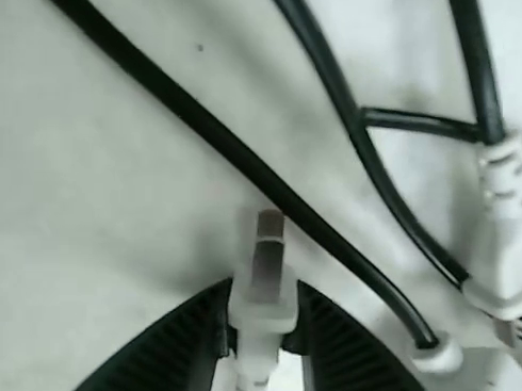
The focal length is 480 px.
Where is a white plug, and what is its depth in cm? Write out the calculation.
Pixel: (262, 299)
Edge pixels: (228, 314), (297, 314)
Size in the image = 297 - 228 = 69 px
Physical size ≈ 1.6 cm
Depth = focal length × physical size / size in the image = 480 × 1.6 / 69 = 11.1 cm
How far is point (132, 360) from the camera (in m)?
0.102
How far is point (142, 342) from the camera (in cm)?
10.6
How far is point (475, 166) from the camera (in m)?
0.131
